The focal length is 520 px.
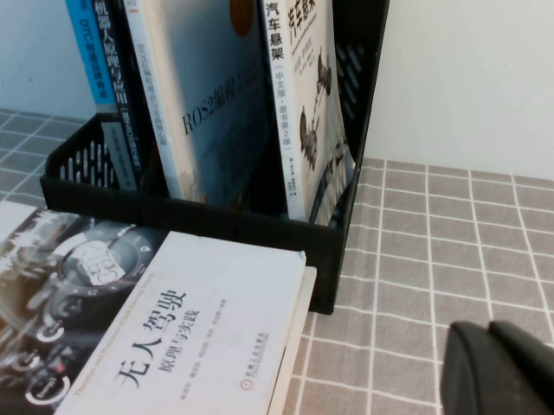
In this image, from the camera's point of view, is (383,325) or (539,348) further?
(383,325)

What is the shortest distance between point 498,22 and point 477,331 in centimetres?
51.7

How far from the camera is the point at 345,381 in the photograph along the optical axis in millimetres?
393

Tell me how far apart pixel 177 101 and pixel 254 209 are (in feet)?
0.35

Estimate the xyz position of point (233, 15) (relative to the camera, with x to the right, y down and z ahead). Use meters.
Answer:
(-0.039, -0.191, 0.495)

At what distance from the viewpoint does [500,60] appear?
0.56 m

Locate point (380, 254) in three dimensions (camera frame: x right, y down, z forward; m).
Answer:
(0.102, 0.035, 0.511)

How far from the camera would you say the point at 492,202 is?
23.20 inches

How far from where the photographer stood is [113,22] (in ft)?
1.32

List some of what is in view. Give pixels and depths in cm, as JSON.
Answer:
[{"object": "book stand", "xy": [333, 251], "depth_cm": 40.0}]

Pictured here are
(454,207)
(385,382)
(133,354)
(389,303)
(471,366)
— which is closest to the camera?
(471,366)

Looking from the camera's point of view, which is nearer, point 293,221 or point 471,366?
point 471,366

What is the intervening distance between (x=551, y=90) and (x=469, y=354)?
559 mm

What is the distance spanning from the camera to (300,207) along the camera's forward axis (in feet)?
1.38

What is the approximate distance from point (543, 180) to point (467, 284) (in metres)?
0.23

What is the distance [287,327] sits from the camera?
327 millimetres

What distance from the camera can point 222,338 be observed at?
12.48 inches

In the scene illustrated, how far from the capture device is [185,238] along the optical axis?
15.28 inches
